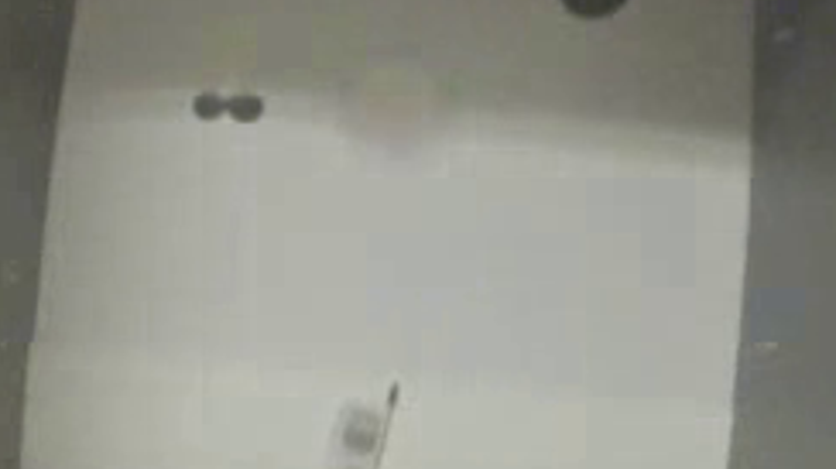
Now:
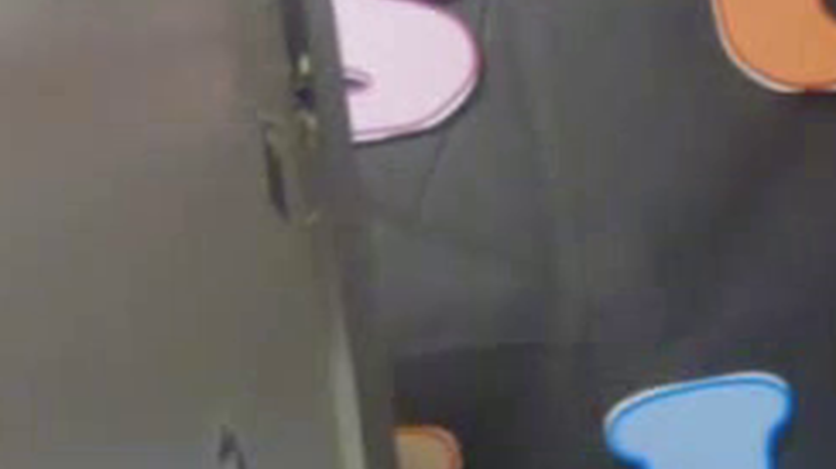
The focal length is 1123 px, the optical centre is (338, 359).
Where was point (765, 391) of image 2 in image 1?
out of view
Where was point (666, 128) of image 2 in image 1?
out of view
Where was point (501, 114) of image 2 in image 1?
out of view
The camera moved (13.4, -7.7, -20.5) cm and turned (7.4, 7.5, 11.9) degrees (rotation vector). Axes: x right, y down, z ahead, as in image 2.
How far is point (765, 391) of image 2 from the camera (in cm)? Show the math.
Same point in image 1: out of view, so can't triangulate
Depth ≈ 84.9 cm
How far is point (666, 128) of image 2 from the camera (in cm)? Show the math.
Same point in image 1: out of view, so can't triangulate
Depth ≈ 88.2 cm
